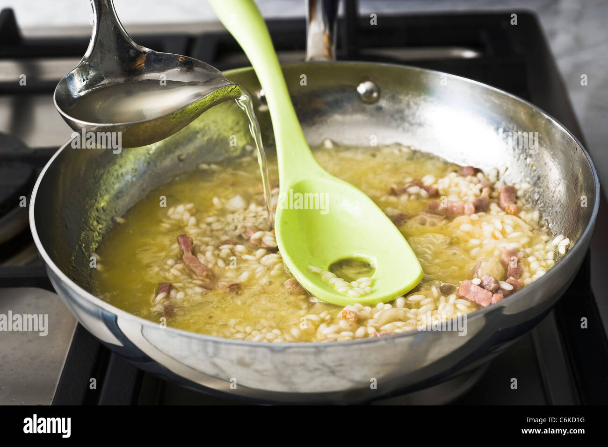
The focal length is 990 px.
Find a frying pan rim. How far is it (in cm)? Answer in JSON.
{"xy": [306, 345], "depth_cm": 36.5}
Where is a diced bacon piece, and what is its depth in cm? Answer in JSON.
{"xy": [192, 258], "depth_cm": 48.3}
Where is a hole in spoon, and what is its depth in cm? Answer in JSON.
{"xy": [352, 268], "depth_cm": 48.1}
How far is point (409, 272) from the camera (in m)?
0.46
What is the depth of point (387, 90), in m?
0.57
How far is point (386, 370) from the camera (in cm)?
37.8
